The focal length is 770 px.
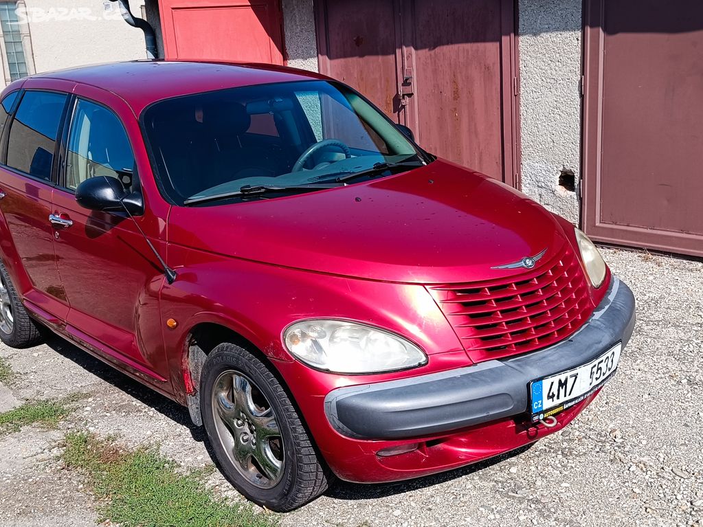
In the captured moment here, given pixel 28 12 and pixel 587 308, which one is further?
pixel 28 12

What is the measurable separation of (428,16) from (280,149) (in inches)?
164

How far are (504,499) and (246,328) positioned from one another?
1312 mm

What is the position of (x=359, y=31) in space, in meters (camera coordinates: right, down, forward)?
(0.08, -2.47, 8.22)

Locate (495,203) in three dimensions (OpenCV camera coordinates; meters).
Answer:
(0.66, -0.28, 3.55)

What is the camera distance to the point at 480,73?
23.6 feet

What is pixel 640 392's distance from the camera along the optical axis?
407cm

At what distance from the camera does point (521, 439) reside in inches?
119

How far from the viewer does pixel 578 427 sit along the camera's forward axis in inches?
148

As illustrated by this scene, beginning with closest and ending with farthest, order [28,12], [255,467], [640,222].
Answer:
[255,467] → [640,222] → [28,12]

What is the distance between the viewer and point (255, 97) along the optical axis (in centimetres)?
412

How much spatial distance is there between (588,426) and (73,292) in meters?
2.85

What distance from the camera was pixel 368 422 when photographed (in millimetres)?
2732

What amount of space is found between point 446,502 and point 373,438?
2.26 ft

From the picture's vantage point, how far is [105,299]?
4003 mm

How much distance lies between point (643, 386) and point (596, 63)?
3117 mm

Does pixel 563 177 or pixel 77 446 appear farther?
pixel 563 177

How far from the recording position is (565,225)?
3.73 metres

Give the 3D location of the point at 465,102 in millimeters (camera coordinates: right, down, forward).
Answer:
(1096, -1552, 7407)

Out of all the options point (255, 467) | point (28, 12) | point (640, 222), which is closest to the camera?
point (255, 467)

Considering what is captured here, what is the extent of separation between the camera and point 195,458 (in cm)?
375

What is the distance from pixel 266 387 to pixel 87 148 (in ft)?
6.32
